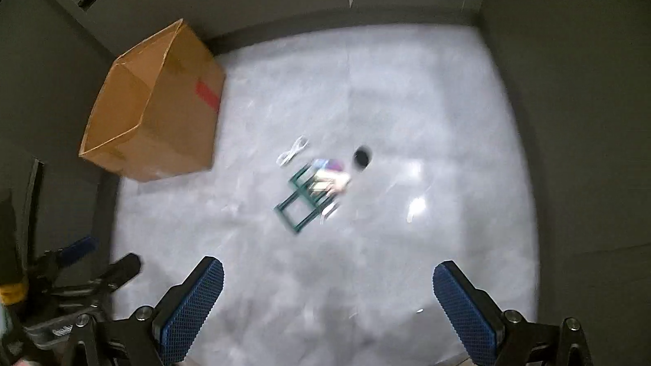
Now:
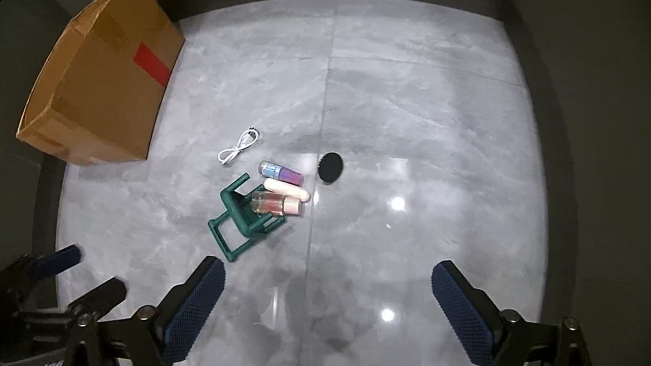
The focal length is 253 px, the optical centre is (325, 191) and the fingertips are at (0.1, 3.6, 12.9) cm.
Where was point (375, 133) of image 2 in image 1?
[389, 131]
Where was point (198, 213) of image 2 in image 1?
[264, 203]
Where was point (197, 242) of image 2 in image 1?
[264, 226]
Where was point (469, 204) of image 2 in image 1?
[466, 180]
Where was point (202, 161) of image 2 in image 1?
[262, 166]
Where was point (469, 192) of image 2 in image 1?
[464, 171]
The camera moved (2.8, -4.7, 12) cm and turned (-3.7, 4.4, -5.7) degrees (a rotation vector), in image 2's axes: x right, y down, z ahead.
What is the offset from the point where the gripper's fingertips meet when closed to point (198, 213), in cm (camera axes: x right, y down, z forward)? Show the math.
Match in image 1: (264, 203)
Lens distortion: too large to triangulate
Depth: about 28.4 cm
Right of the camera: about -15.7 cm
Down from the camera: about 2.7 cm
Offset = (right, down, depth) - fingertips = (-15.7, 2.7, 28.4) - (0.1, 3.6, 12.9) = (-15.8, -0.9, 15.5) cm
Is that point where the fingertips would close? no
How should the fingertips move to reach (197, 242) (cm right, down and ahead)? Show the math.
Match in image 1: (264, 226)
Lens distortion: too large to triangulate
Depth: about 27.4 cm
Right of the camera: about -15.5 cm
Down from the camera: about 6.2 cm
Offset = (right, down, depth) - fingertips = (-15.5, 6.2, 27.4) - (0.1, 3.6, 12.9) = (-15.6, 2.6, 14.5) cm
Is that point where the fingertips would close? no
